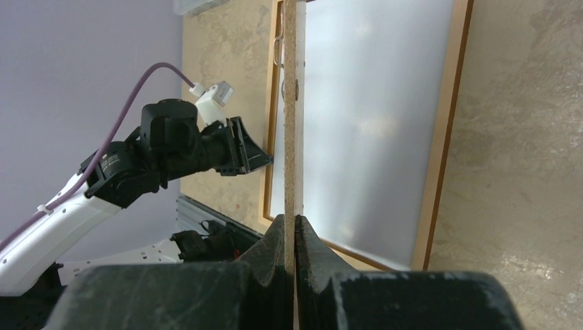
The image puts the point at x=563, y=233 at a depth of 30.1 centimetres.
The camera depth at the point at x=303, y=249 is 9.5 centimetres.
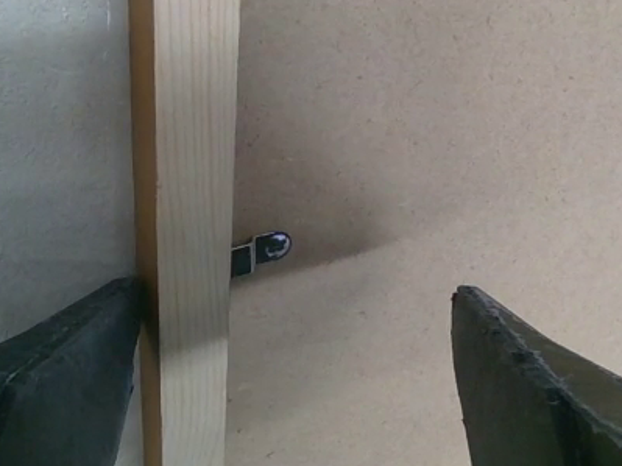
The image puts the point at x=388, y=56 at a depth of 15.0 centimetres.
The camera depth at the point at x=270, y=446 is 19.5 centimetres.
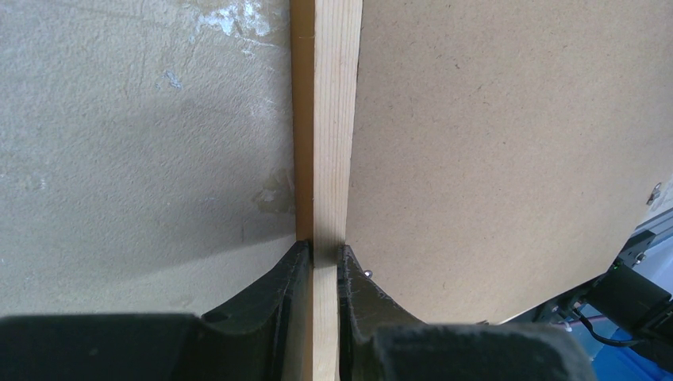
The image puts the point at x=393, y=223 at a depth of 17.4 centimetres.
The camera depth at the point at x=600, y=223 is 32.0 centimetres.
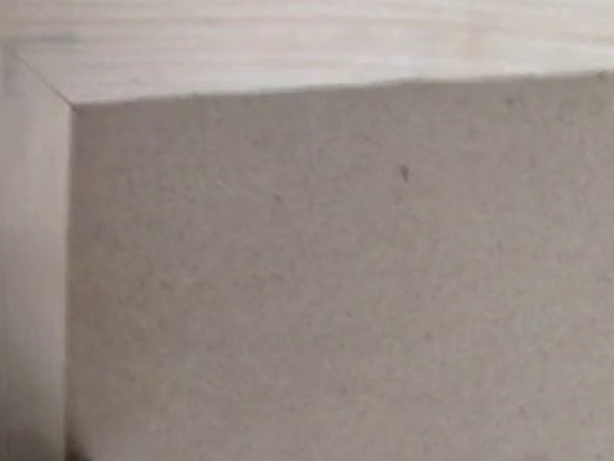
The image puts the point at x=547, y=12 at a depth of 12.0 centimetres.
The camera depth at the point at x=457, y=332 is 15.5 centimetres.
